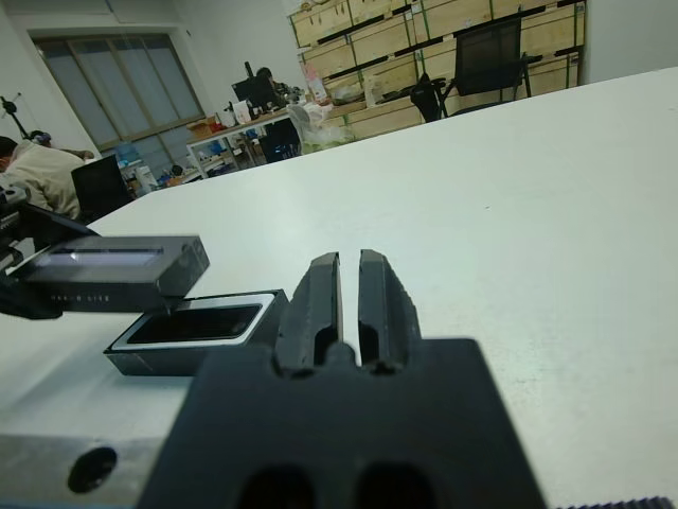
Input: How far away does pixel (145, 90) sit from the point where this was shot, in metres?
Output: I'd say 4.00 m.
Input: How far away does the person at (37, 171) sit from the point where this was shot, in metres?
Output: I'd say 1.64 m.
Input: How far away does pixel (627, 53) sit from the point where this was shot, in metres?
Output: I'd say 1.78 m.
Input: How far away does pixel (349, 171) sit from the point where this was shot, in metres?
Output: I'd say 0.47 m.
